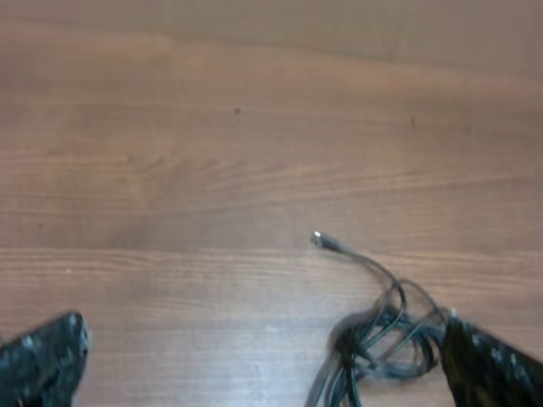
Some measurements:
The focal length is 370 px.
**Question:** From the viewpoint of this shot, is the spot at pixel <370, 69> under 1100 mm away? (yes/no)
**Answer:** Yes.

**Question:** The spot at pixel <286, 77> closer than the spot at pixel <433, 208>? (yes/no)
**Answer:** No.

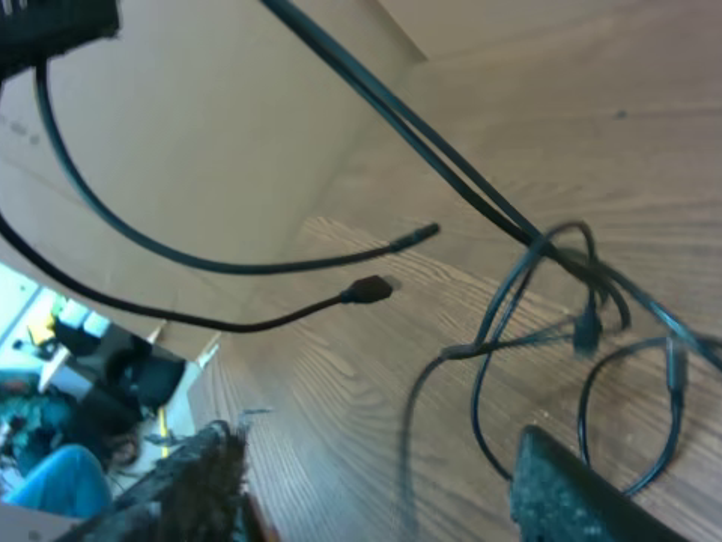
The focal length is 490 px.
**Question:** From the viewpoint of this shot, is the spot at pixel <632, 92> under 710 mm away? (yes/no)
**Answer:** Yes.

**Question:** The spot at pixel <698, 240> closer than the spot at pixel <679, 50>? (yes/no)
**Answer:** Yes.

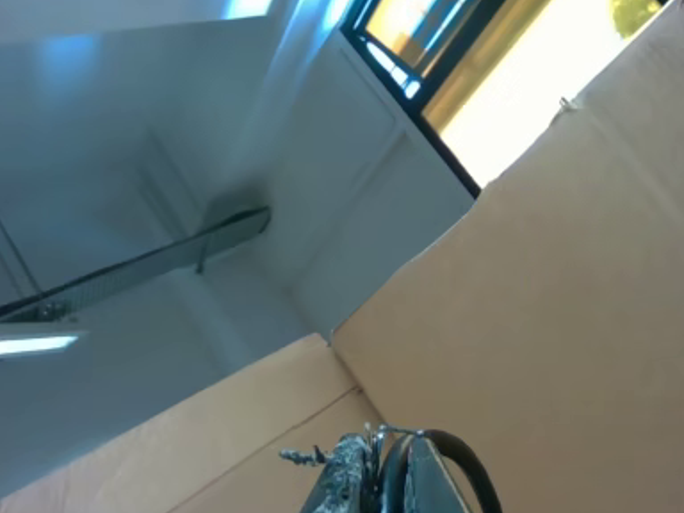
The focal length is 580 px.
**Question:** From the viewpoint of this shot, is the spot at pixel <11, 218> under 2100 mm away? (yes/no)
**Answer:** No.

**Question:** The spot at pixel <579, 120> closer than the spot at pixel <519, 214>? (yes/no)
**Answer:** Yes.

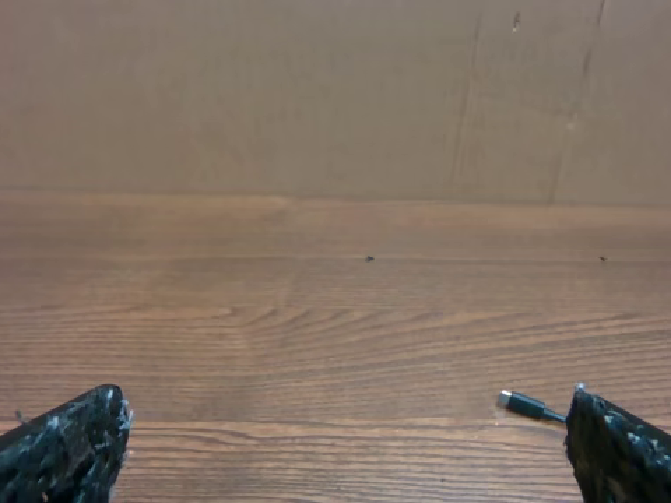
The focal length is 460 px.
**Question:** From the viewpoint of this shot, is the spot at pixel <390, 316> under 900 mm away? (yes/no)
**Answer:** Yes.

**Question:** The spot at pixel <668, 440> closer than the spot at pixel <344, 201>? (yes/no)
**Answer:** Yes.

